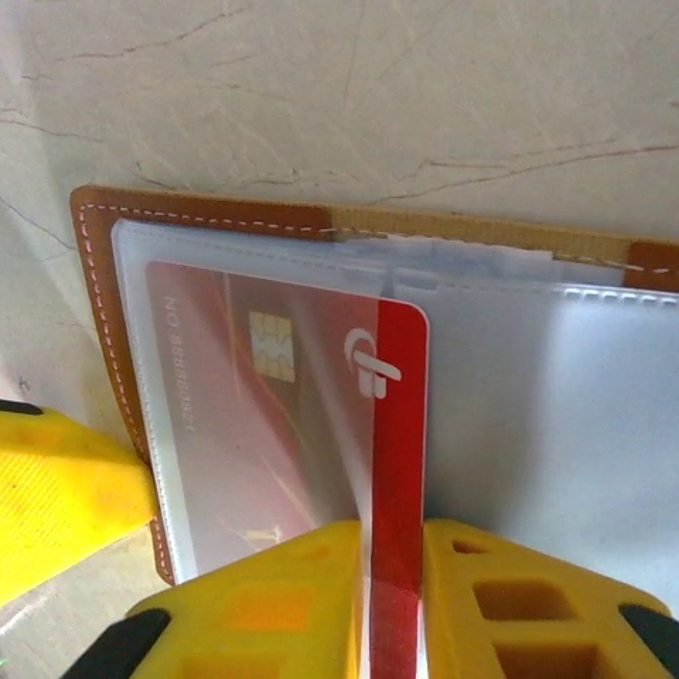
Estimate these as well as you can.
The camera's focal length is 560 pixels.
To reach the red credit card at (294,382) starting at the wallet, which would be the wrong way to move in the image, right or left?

right

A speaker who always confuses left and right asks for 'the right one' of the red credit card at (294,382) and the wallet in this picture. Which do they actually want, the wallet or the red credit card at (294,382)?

the red credit card

